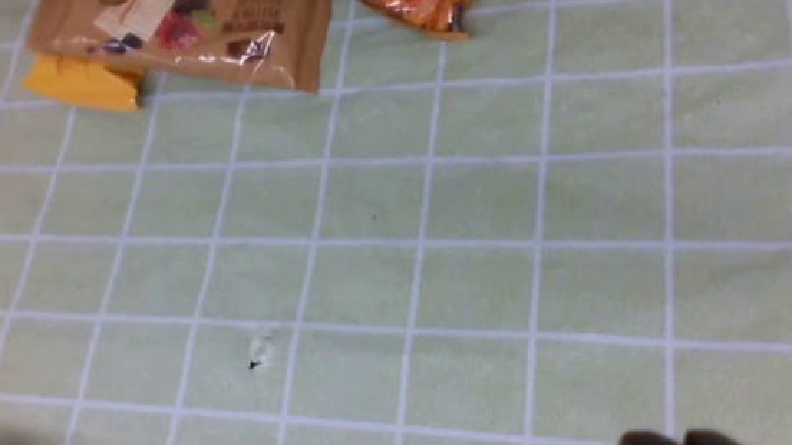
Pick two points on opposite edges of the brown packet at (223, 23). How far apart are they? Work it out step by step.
Actual size ≈ 14.4 cm
Endpoints: (41, 1), (324, 36)
Size in the image = √((324 − 41)² + (36 − 1)²) = 285 px
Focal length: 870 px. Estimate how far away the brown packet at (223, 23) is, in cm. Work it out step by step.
Depth = focal length × actual size / size in the image = 870 × 14.4 / 285 = 44.0 cm
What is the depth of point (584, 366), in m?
0.324
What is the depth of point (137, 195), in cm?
41.8
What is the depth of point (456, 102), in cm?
38.8
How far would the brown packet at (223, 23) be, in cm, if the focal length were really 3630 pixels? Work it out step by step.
Depth = focal length × actual size / size in the image = 3630 × 14.4 / 285 = 183.4 cm
